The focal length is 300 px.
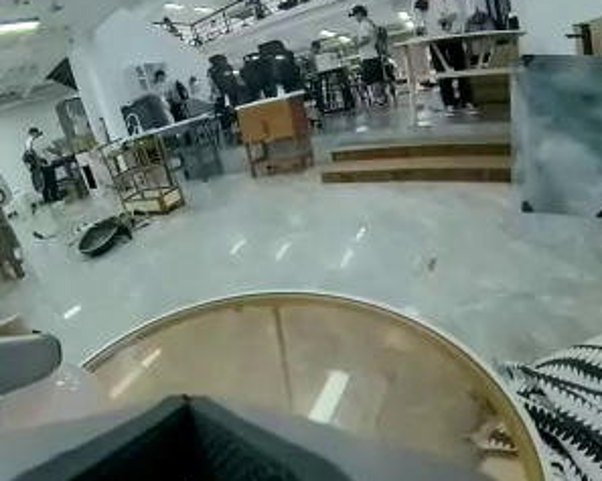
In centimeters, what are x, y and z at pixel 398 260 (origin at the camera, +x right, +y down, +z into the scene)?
(42.6, 8.7, 139.5)

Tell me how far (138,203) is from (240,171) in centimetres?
133.0

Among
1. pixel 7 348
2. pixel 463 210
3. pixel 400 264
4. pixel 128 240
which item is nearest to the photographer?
pixel 7 348

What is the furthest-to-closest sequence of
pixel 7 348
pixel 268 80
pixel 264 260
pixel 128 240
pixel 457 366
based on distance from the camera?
pixel 268 80 → pixel 128 240 → pixel 264 260 → pixel 457 366 → pixel 7 348

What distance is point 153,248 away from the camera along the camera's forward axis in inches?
74.01

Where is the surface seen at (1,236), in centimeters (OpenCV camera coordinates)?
(-214.1, -3.3, 152.8)

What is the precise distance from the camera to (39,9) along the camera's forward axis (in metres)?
2.239

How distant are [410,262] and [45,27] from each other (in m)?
4.970

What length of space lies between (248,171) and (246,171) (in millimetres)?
27

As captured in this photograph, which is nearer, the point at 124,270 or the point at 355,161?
the point at 124,270

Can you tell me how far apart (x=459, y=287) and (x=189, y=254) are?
1361mm

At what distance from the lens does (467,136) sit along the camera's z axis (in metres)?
2.434

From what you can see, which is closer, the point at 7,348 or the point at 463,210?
the point at 7,348

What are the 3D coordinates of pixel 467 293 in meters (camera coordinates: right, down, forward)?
(0.613, 0.185, 1.134)

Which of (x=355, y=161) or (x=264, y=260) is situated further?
(x=355, y=161)

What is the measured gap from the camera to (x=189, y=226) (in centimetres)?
215.6

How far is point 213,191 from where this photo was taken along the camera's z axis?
2892 millimetres

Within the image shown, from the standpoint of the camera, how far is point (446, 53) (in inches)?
104.50

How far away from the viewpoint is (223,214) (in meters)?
2.271

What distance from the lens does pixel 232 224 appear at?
204.8cm

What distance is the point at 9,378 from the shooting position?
9.5 cm

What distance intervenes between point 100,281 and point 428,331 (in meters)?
1.771

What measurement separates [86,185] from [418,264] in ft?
15.357
